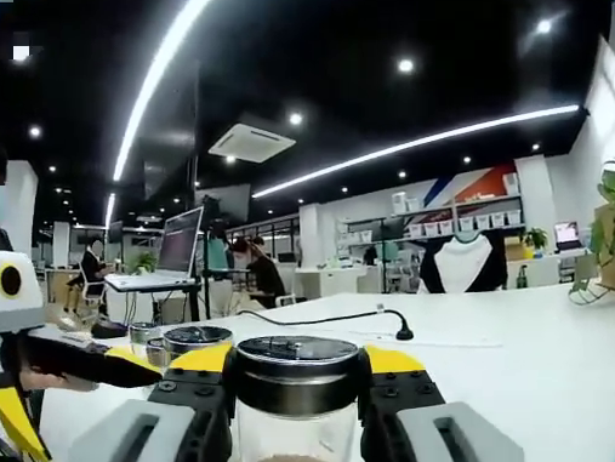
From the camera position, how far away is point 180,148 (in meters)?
0.743

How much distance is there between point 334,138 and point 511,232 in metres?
3.522

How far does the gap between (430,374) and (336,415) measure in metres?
0.295

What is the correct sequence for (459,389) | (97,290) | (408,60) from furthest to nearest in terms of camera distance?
1. (97,290)
2. (408,60)
3. (459,389)

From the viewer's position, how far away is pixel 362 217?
18.706 ft

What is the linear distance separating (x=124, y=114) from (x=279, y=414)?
368.2cm

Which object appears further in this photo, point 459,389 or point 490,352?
point 490,352

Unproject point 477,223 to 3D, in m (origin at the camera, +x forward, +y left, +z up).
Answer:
(4.020, -3.177, 0.142)

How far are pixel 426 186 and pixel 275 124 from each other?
366.4 cm

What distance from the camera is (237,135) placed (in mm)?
2985

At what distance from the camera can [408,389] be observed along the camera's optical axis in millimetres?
65

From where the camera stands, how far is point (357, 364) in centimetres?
9.3

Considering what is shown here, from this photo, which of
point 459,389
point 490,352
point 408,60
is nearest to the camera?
point 459,389

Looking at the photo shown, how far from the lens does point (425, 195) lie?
5.208m

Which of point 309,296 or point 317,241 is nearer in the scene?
point 309,296

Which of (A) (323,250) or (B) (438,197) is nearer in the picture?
(B) (438,197)

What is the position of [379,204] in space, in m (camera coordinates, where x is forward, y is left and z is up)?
(5.634, -1.625, 0.606)

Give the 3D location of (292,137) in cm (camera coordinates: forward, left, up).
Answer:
(374.1, 21.5, 143.4)

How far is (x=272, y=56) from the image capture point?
2.077 m

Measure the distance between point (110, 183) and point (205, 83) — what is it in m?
3.697

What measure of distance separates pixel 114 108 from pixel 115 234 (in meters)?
2.168

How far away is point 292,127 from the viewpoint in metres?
3.495

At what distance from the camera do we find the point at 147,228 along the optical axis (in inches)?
200.19
